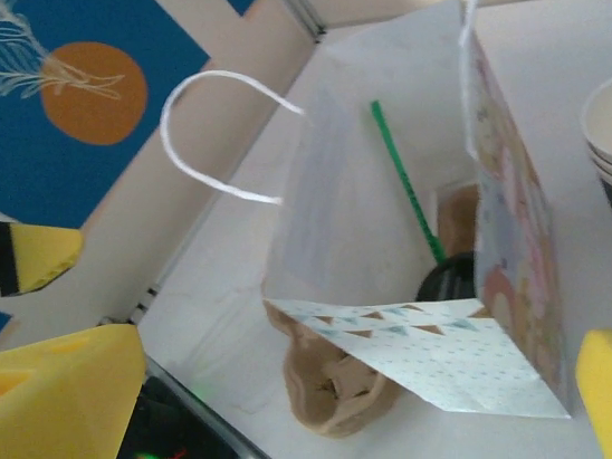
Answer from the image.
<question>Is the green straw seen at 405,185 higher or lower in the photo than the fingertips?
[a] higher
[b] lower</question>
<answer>a</answer>
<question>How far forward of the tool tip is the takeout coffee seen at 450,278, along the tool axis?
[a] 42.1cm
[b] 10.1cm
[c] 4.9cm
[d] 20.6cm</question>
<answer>d</answer>
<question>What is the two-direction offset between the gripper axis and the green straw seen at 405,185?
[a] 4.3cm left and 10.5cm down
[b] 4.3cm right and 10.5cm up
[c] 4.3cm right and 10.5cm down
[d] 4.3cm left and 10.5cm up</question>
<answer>c</answer>
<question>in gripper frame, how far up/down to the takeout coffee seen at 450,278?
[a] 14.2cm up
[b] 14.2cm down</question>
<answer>b</answer>
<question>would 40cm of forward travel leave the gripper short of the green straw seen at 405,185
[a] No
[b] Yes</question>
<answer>a</answer>
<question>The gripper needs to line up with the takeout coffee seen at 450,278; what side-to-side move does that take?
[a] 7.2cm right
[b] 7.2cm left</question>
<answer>a</answer>
